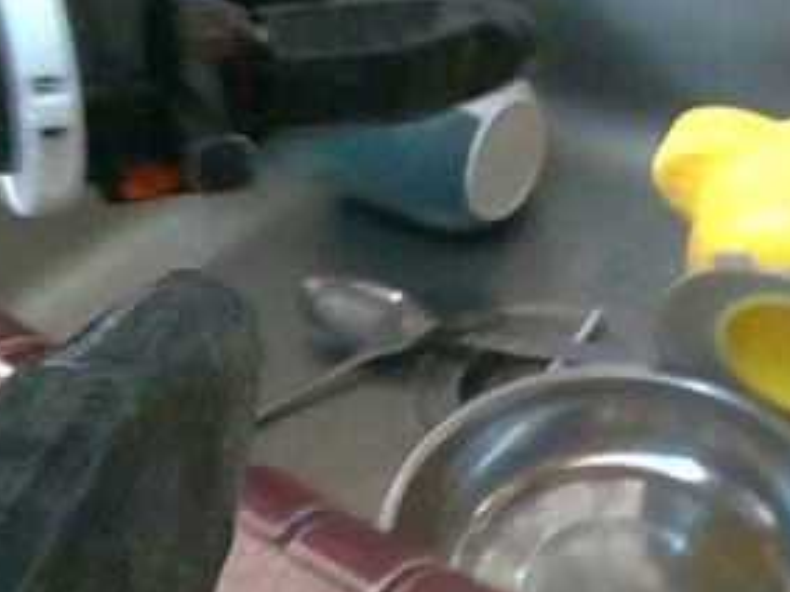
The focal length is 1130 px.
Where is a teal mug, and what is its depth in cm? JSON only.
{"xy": [439, 163], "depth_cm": 45.8}
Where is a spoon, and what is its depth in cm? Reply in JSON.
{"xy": [372, 319], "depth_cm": 44.2}
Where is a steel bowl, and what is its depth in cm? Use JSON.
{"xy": [635, 523], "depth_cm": 34.2}
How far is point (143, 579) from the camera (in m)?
0.076
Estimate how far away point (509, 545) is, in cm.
34.3
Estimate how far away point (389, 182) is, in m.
0.475
